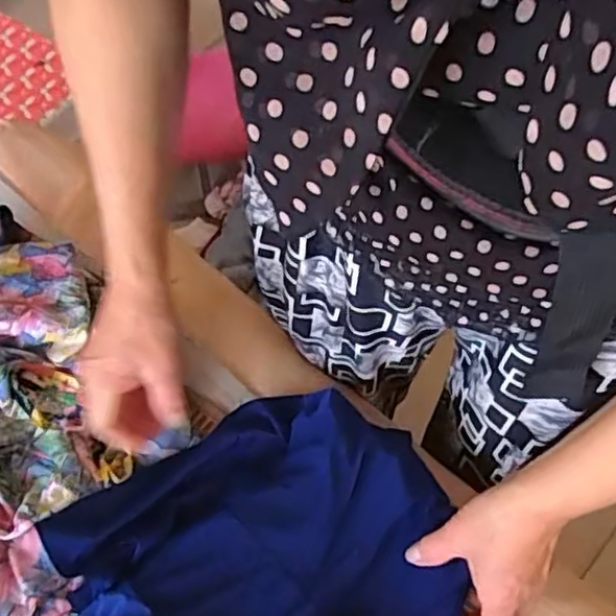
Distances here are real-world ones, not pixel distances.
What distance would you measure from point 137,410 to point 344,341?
164 mm

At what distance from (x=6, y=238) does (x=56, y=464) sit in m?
0.216

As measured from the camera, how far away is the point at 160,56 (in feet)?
1.268

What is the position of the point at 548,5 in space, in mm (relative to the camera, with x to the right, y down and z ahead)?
(58, -73, 183)

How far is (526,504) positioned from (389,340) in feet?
0.528

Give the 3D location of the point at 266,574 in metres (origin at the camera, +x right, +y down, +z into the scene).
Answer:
(-0.029, 0.185, 0.442)

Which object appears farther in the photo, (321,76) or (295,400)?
(295,400)

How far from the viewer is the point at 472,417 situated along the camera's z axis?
534 mm

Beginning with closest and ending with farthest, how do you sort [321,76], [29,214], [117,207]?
[321,76]
[117,207]
[29,214]

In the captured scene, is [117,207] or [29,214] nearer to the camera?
[117,207]

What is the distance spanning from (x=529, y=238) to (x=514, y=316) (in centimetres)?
5.7

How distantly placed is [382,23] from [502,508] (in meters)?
0.299

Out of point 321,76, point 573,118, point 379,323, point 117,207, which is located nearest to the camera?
point 573,118

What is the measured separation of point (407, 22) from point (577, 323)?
0.655 ft

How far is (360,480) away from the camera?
481 millimetres

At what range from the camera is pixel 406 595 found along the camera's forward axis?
0.455m

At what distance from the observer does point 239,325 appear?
2.013ft

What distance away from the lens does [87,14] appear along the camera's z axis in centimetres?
35.9

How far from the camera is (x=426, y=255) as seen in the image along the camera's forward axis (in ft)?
1.060

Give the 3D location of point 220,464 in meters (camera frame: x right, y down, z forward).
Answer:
(-0.068, 0.122, 0.501)

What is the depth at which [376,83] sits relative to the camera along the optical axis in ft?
0.649

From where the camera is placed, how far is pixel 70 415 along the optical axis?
1.674 ft
